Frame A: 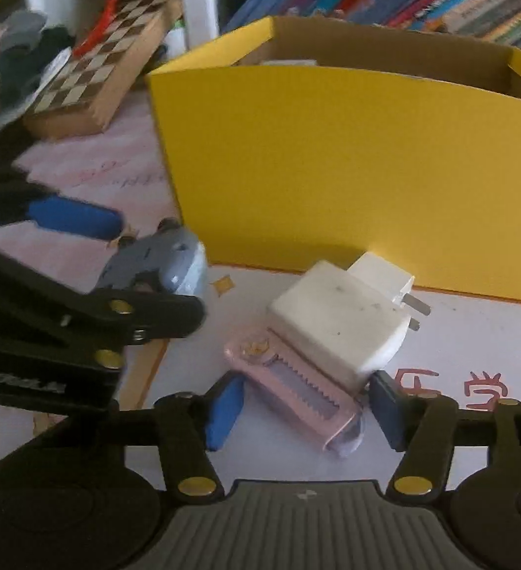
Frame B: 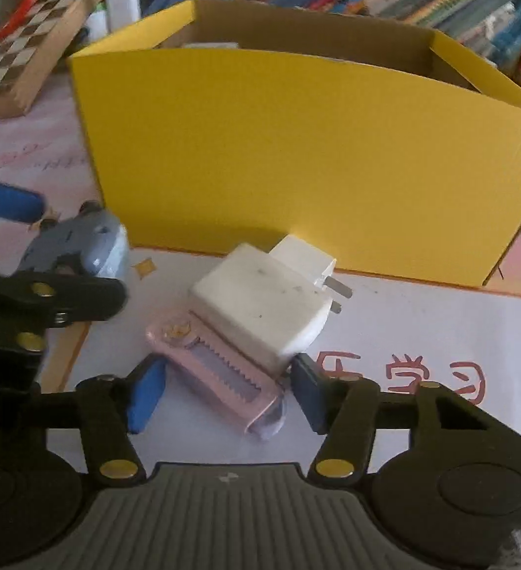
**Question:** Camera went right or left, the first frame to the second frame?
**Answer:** right

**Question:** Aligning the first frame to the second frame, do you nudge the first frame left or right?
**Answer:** left

